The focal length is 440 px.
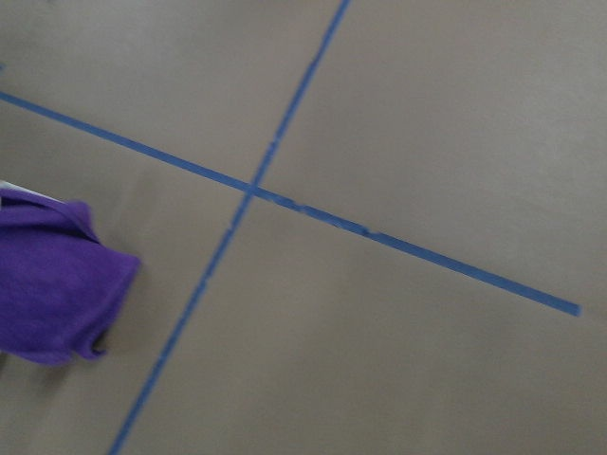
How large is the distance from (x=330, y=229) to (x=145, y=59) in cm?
31.7

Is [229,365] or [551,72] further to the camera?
[551,72]

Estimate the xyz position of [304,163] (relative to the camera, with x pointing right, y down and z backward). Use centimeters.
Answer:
(0.0, -6.5, -45.5)

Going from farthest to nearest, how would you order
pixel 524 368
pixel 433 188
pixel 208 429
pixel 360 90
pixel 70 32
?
1. pixel 70 32
2. pixel 360 90
3. pixel 433 188
4. pixel 208 429
5. pixel 524 368

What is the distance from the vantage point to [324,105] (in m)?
0.472

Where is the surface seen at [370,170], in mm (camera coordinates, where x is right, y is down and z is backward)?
(66, -56, -441)

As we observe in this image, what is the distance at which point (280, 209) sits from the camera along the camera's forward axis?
444 millimetres

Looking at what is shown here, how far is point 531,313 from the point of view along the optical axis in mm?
378

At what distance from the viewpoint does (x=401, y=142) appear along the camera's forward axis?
1.459 feet

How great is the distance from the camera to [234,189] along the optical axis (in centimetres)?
45.9

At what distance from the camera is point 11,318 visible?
0.403 metres

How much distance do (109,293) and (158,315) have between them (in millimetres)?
52

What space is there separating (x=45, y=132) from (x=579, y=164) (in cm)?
57.9

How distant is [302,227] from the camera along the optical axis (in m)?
0.435

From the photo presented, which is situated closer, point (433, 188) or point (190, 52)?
point (433, 188)

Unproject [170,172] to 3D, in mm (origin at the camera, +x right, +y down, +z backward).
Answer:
(-146, -58, -478)

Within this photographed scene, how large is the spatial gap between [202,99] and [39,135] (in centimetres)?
20.4

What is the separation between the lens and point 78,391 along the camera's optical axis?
42.1 cm

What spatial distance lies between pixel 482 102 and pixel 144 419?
44.8 cm

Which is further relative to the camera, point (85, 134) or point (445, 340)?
point (85, 134)

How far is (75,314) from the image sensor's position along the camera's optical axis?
0.414 metres

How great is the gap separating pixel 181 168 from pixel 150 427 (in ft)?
0.849

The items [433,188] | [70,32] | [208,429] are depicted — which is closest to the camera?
[208,429]
